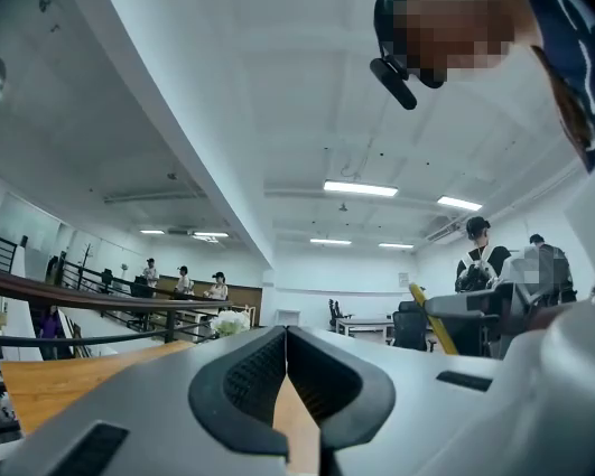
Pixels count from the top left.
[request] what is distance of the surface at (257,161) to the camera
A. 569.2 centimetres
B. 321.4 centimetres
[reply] B.
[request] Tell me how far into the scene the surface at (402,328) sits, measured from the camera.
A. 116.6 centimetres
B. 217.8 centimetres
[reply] B.
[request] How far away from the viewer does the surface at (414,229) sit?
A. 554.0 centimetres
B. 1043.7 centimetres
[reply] A.
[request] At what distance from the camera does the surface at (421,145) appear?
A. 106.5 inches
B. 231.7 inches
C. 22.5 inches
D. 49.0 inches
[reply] A.
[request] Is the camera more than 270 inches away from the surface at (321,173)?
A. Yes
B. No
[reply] B.
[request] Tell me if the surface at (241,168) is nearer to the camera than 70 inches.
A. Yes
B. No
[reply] B.
